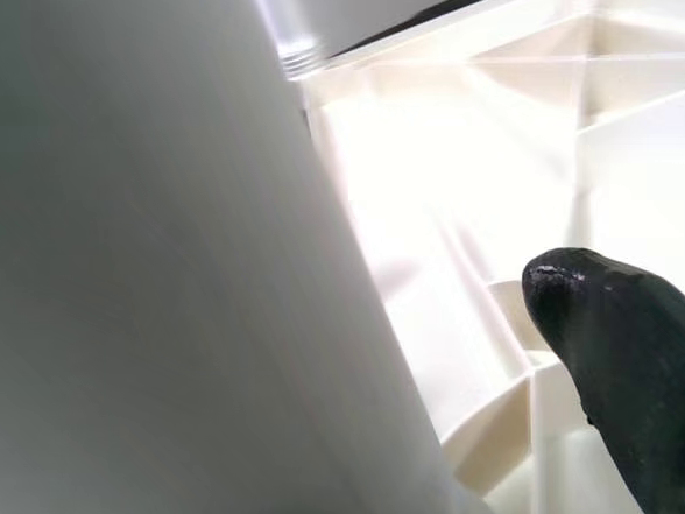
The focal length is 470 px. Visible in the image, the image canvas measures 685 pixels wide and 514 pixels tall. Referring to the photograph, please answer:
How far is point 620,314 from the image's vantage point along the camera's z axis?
0.072 m

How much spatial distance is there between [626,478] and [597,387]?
0.013 m

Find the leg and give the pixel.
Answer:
(150, 268)

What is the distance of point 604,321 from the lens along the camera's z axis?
76mm

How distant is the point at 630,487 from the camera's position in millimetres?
69

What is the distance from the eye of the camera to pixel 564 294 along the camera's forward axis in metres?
0.086

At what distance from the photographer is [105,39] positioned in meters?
0.103

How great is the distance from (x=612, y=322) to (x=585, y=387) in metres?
0.014

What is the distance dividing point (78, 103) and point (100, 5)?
2.6cm

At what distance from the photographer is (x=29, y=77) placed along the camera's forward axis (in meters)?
0.092

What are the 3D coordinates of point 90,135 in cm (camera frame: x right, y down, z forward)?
(-7.1, -3.4, 13.2)

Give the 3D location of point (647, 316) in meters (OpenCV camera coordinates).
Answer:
(0.044, 0.009, 0.068)

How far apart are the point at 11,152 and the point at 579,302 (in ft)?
0.429

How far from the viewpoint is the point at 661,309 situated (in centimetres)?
6.7

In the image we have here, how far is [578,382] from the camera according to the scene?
0.270 feet
